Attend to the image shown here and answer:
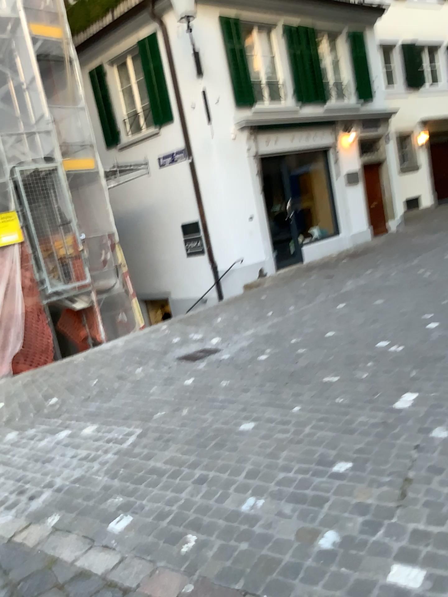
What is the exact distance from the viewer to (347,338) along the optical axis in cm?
473

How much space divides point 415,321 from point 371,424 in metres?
2.13

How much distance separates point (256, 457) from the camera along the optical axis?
9.25ft

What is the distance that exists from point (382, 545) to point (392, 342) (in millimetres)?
2601

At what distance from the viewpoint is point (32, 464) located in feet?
11.2

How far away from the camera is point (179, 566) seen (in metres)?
2.08

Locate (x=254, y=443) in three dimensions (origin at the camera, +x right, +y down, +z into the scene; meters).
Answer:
(0.19, 0.91, 2.99)

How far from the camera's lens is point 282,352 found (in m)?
4.77

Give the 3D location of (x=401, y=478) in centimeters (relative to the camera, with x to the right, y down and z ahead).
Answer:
(84, 88, 233)

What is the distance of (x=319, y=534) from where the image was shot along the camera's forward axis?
6.78ft

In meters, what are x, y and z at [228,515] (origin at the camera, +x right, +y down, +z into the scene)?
(0.03, 1.05, 2.34)

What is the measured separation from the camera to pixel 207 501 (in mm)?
2490

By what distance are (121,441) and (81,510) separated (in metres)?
0.82

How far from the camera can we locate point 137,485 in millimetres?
2811

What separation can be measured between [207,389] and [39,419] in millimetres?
1471

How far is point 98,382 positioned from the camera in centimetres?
492

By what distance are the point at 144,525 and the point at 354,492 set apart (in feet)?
3.35
